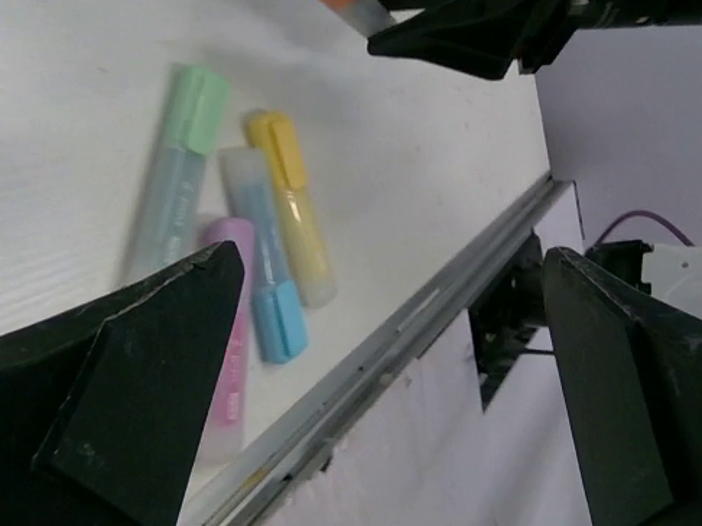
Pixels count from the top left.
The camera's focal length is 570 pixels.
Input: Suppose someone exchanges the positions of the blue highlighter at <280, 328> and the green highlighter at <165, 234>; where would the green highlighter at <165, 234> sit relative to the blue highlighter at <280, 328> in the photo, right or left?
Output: Right
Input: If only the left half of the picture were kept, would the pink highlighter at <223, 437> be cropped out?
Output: No
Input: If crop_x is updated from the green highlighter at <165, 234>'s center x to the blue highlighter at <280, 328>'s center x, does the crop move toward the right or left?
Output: Right
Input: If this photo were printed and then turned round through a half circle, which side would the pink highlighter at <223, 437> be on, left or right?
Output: Right
